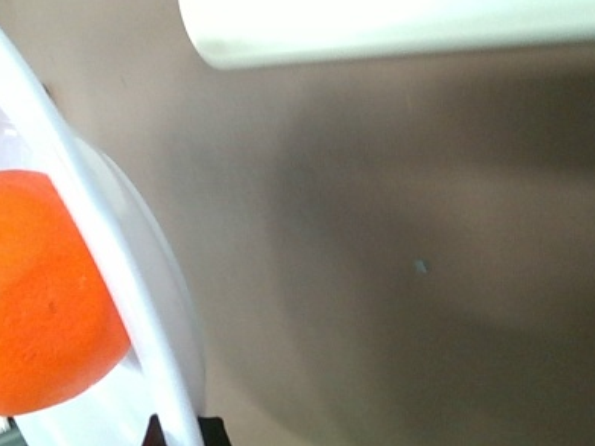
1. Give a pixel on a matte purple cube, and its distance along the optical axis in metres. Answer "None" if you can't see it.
None
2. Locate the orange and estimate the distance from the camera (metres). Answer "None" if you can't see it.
(17,289), 0.151 m
